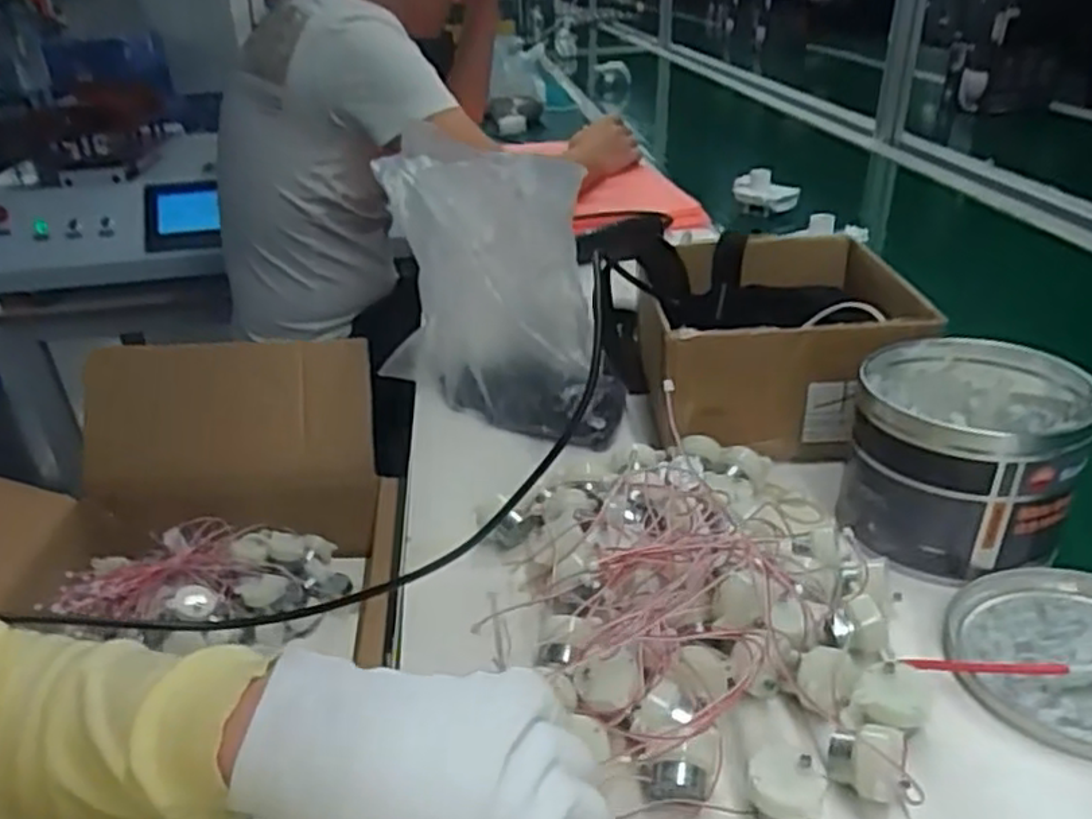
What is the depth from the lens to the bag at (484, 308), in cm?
68.6
